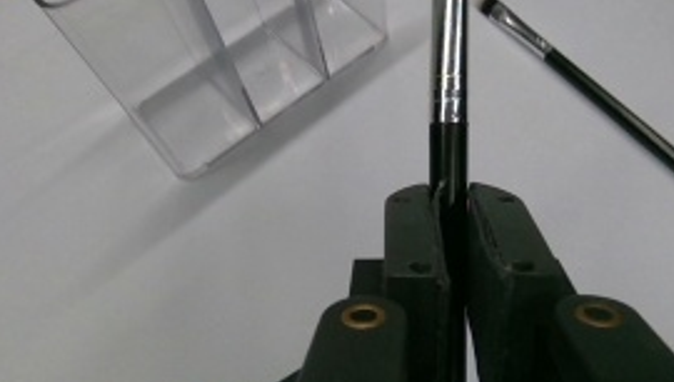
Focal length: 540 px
In camera coordinates, point [630, 288] has a depth of 19.8 centimeters.
The camera sees point [255, 41] at a depth of 22.5 centimeters.
A string stretched from the organizer @ [203, 23] to the held brush @ [448, 38] would measure 13.4 centimeters.
How much farther point [488, 93] is than the organizer @ [203, 23] from the camera: 5.1 centimeters.
